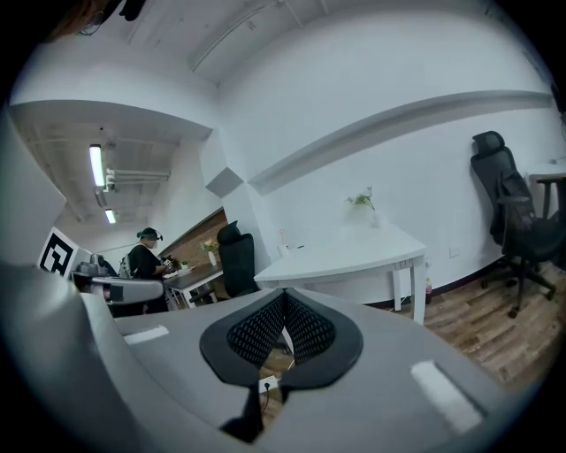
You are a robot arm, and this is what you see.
<question>Estimate the true distance between the point at 174,230 and the cup at 284,248.</question>
<answer>Around 269.2 centimetres, point to point.</answer>
<question>What distance is the cup at 284,248 from the camera at?</question>
<answer>Looks like 90.9 centimetres.</answer>
<question>How far does the point at 349,176 sit from the point at 363,134?</question>
<answer>Close to 35.0 centimetres.</answer>
<question>Say which is nearer to the lens: the point at 267,129 or the point at 229,111.</question>
<answer>The point at 267,129 is nearer.</answer>
